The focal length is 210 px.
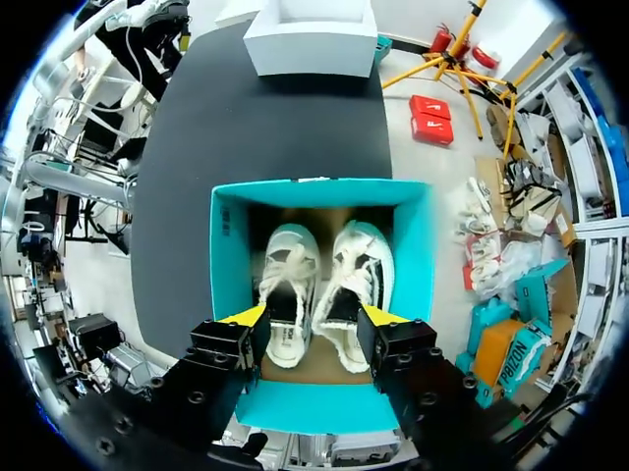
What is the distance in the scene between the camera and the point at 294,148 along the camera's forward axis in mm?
405

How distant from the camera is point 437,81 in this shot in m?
1.151

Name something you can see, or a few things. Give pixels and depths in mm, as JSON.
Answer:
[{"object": "shoebox", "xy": [223, 245], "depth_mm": 280}, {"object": "shoes", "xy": [285, 295], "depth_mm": 307}]

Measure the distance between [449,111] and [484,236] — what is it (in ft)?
2.914

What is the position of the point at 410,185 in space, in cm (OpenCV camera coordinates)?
(12.2, -6.1, 24.5)

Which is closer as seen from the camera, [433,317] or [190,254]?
[190,254]

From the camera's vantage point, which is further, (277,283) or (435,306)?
(435,306)

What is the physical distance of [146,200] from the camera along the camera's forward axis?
422 millimetres

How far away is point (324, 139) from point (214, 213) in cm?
27.1

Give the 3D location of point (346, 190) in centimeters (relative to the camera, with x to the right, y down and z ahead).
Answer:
(4.1, -5.8, 27.6)

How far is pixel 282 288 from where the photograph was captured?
30.7 cm

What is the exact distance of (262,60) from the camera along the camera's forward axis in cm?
36.2

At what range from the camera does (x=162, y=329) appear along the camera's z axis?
405mm

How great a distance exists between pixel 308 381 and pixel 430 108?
1.564 m

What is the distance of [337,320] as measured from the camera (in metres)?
0.278

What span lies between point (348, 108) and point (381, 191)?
10.17 inches

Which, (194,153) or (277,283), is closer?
(277,283)

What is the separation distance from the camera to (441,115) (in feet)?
3.427
